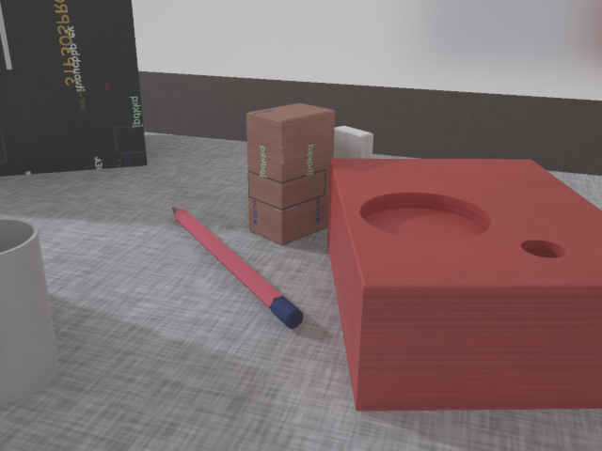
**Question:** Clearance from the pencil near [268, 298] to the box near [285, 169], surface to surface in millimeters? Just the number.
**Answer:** 23

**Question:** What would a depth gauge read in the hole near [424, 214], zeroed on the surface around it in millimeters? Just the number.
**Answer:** 7

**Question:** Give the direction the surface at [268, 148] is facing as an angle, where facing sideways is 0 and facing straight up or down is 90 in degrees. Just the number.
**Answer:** 0

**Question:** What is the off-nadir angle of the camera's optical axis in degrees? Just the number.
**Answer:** 67

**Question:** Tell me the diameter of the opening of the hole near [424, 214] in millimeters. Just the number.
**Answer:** 49

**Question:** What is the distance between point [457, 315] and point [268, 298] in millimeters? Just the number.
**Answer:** 89

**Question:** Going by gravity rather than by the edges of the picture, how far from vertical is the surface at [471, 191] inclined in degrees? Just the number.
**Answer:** 90

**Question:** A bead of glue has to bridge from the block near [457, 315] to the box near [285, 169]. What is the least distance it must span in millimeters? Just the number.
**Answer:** 12

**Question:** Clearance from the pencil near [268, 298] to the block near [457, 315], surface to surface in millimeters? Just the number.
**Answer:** 15

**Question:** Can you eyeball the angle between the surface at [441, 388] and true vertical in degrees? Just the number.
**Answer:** 0

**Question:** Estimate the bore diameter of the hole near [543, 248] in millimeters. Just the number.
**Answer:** 14

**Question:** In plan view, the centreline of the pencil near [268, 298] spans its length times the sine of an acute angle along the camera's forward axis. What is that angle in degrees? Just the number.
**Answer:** 59

